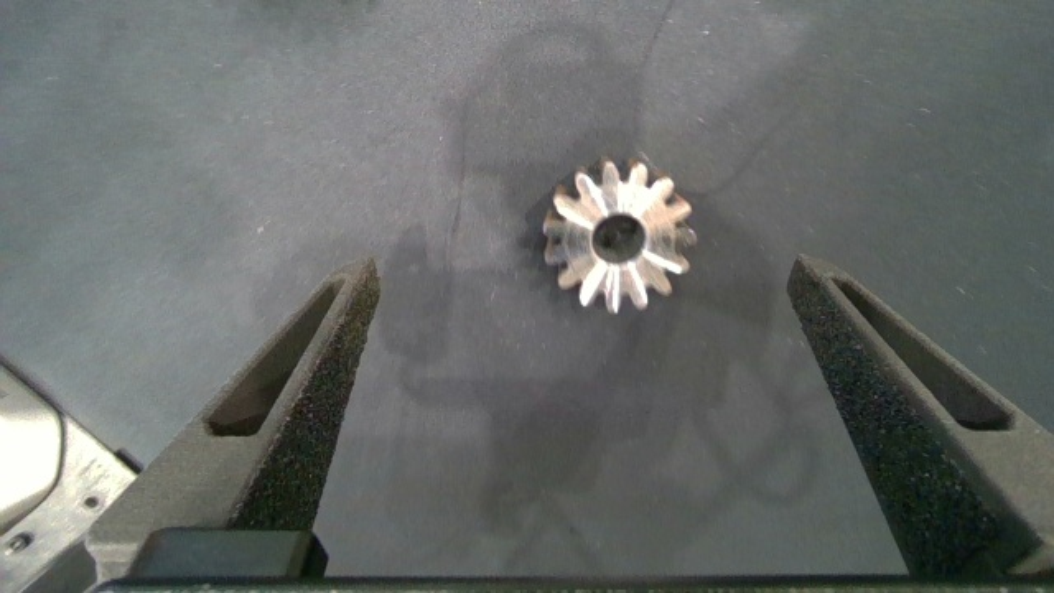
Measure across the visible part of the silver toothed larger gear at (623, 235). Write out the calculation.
Physical size ≈ 4.0 cm
Edge pixels: (548, 240), (692, 232)
Size in the image = √((692 - 548)² + (240 - 232)²) = 144 px
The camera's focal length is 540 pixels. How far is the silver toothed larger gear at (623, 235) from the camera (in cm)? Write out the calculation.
Distance from the camera = focal length · physical size / size in the image = 540 · 4.0 / 144 = 15.0 cm
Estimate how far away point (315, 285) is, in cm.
18.6
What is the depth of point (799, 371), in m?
0.184
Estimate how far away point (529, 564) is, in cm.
21.9
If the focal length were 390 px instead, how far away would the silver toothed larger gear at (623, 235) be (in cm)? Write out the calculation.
Distance from the camera = focal length · physical size / size in the image = 390 · 4.0 / 144 = 10.8 cm
